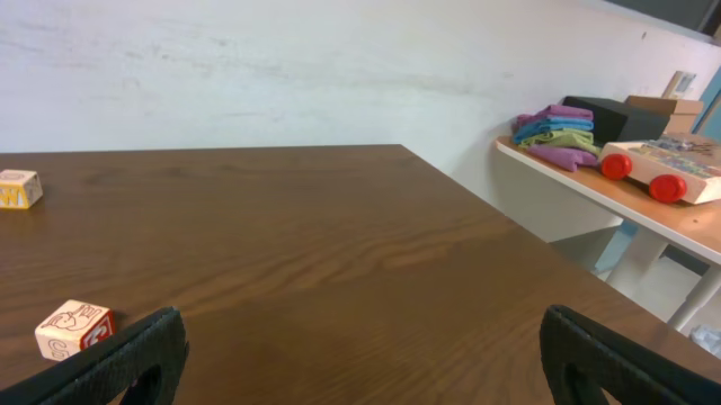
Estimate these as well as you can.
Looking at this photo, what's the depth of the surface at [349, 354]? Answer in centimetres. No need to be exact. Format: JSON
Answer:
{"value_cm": 30}
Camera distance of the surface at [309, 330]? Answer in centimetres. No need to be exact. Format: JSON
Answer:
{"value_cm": 32}
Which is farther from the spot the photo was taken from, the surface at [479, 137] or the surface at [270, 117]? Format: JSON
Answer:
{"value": "surface at [479, 137]"}
